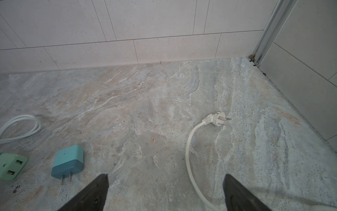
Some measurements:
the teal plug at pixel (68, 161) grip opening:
52 mm.
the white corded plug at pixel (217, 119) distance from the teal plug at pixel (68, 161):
298 mm.
